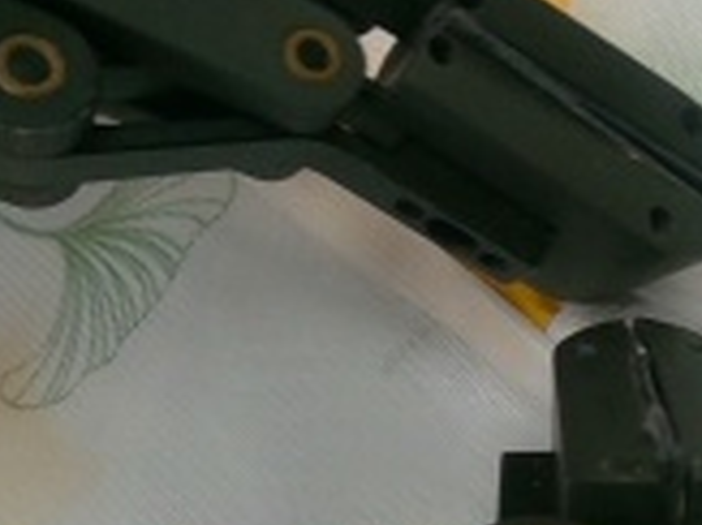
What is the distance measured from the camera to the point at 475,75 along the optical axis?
0.09 metres

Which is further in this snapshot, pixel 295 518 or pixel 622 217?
pixel 295 518

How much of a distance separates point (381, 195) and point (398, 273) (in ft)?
0.12

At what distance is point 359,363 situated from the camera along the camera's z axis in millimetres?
128

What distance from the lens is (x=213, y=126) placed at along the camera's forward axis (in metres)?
0.09

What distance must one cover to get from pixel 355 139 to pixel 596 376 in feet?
0.10

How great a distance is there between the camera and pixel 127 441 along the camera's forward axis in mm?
141

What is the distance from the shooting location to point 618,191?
90mm

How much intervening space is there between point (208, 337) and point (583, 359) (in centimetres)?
6.4

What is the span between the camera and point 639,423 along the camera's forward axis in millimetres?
72

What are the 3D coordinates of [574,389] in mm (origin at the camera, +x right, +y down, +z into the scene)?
(20, 11, 83)

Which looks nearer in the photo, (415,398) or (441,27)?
(441,27)

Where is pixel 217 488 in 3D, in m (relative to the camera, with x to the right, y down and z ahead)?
(-0.017, 0.031, 0.130)

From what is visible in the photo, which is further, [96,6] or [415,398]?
[415,398]

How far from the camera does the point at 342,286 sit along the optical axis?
0.13 m

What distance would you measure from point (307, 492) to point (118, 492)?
30 millimetres

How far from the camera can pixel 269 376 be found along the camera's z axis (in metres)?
0.13

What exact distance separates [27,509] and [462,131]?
0.09 m

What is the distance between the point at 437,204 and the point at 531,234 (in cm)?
1.1

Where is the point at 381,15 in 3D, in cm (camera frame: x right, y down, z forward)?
(0.4, -2.4, 9.7)

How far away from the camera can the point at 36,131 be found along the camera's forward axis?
79mm
